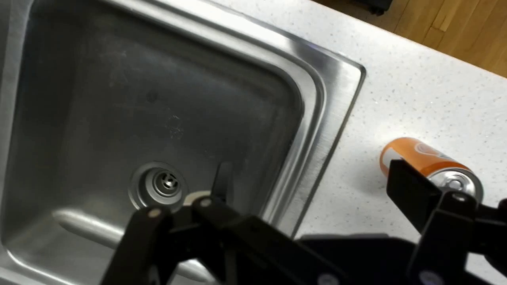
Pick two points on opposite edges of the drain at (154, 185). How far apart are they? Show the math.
Real size ~ 10.3 cm
Opposite edges: (130, 183), (186, 188)
Size in pixels = sqrt((186 - 130)**2 + (188 - 183)**2) = 56 px
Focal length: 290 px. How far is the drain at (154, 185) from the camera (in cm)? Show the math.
Depth = focal length * real size / size in pixels = 290 * 10.3 / 56 = 53.3 cm
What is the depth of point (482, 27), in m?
1.057
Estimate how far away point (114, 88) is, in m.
0.487
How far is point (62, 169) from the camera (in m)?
0.515
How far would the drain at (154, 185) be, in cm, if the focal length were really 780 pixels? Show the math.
Depth = focal length * real size / size in pixels = 780 * 10.3 / 56 = 143.5 cm
